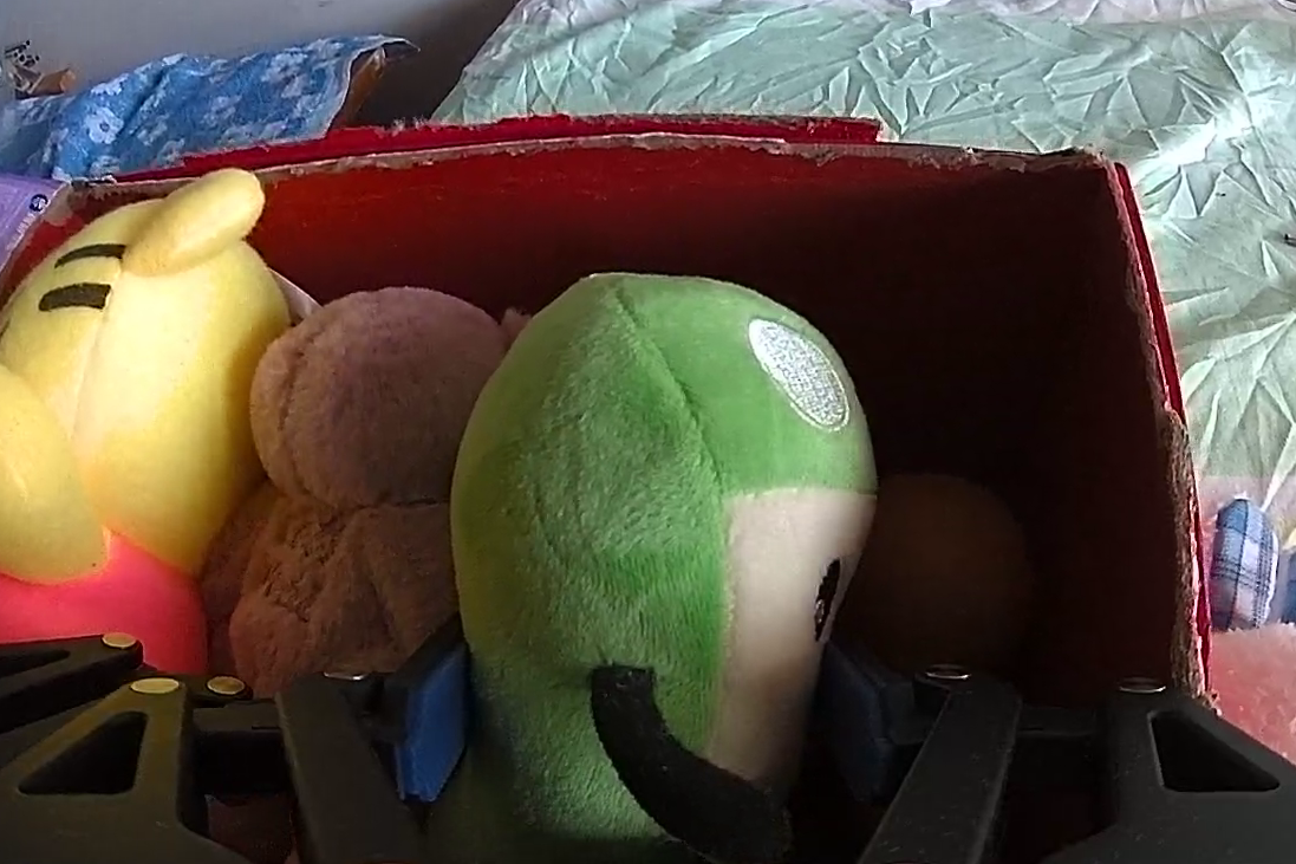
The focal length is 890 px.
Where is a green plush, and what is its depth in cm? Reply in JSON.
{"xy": [637, 500], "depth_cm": 10.5}
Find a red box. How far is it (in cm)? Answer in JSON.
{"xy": [1138, 313], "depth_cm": 13.2}
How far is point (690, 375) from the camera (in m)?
0.111
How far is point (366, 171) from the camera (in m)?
0.194
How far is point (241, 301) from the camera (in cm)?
18.3
